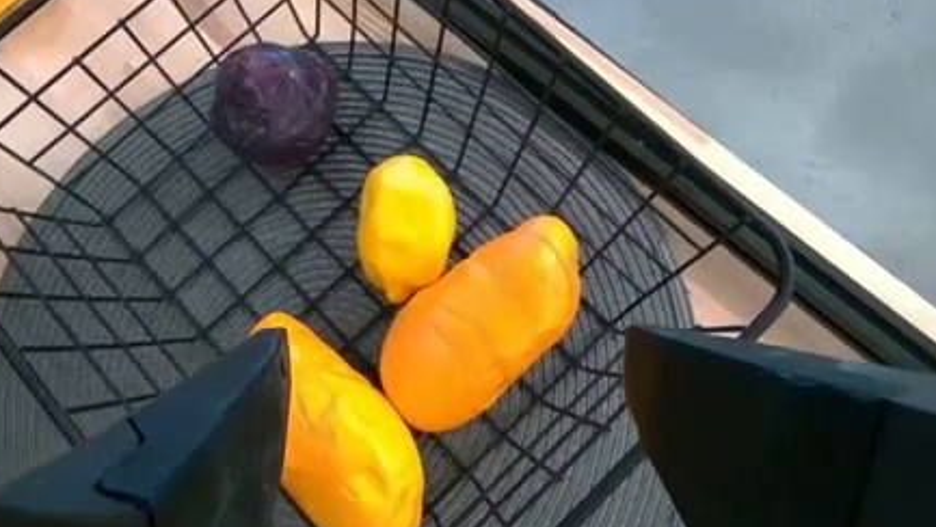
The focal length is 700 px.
[request] What's the forward offset of the small lemon located at [405, 223] from the fingertips along the tool axis?
A: 8.2 inches
B: 4.6 inches
[reply] A
[request] Along the direction of approach, how far does the purple plum located at [271, 102] lie ahead of the tips?
A: 4.5 inches
B: 44.9 inches
C: 9.7 inches
D: 20.9 inches
[reply] C
[request] Am I to the right of the purple plum located at [271, 102], meaning I should slide left?
A: No
B: Yes
[reply] B
